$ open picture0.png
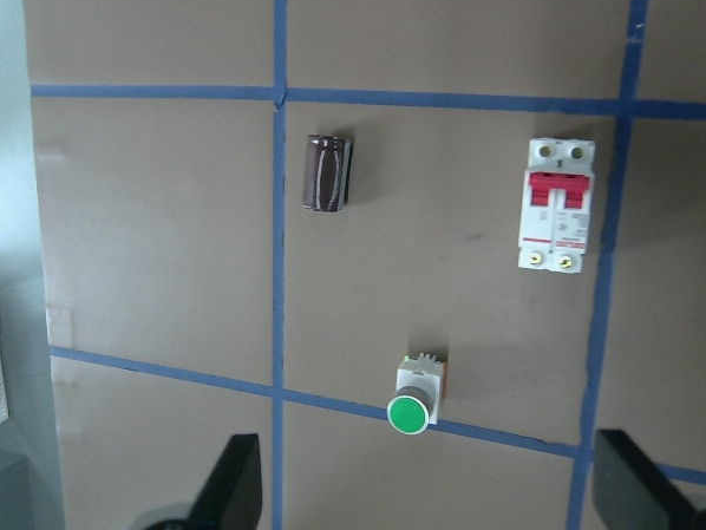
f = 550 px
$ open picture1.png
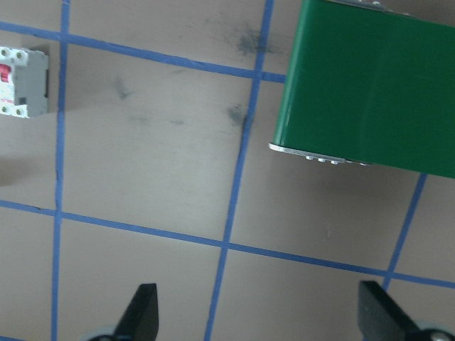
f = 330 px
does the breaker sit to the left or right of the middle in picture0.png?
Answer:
right
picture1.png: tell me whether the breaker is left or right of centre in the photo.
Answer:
left
